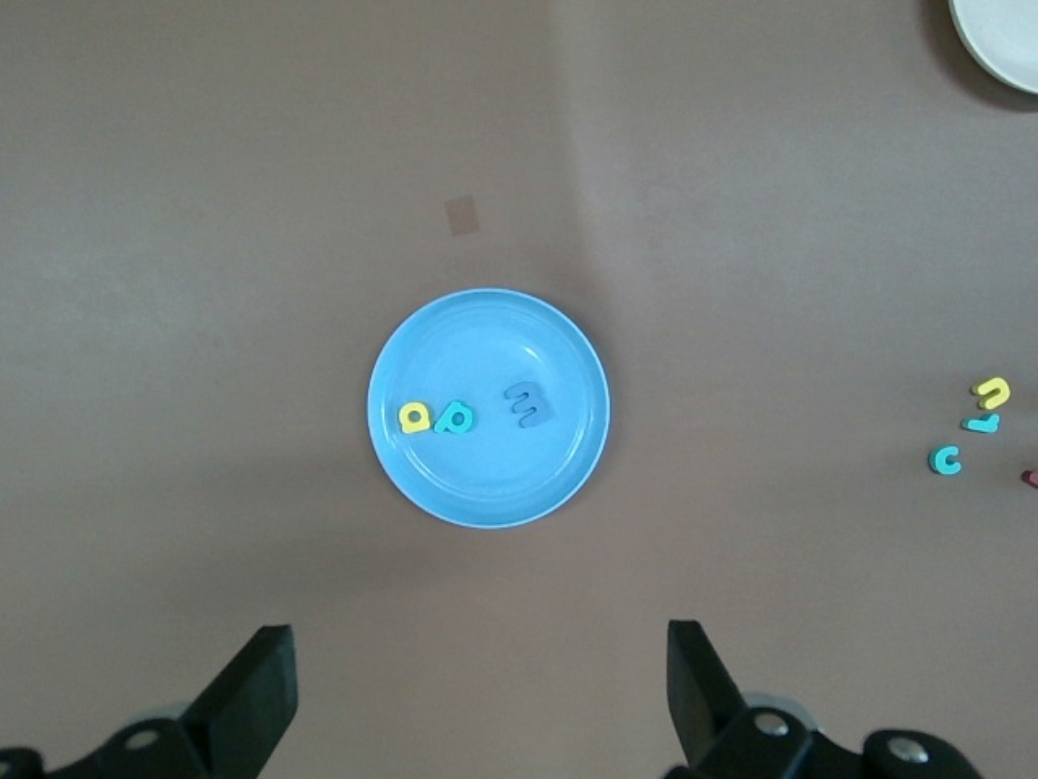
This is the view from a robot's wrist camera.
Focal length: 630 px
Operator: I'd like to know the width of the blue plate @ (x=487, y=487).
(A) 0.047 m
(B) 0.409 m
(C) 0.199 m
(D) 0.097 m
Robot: (C) 0.199 m
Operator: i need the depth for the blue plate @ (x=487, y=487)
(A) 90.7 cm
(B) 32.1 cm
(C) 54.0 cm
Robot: (C) 54.0 cm
